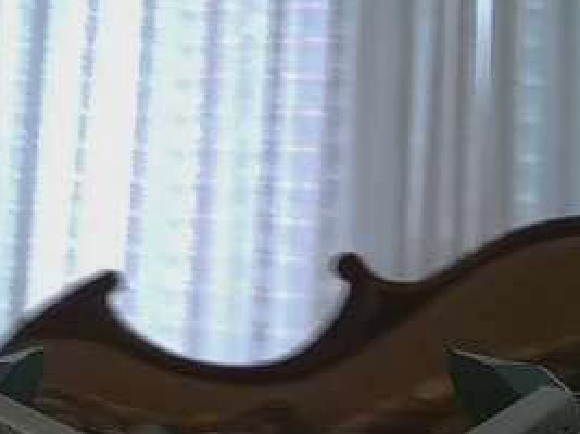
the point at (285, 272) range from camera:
245.3 centimeters
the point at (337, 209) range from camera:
243.6 centimeters
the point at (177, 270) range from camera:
251.5 centimeters
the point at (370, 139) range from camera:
243.1 centimeters
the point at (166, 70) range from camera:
254.2 centimeters
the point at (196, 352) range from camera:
249.0 centimeters
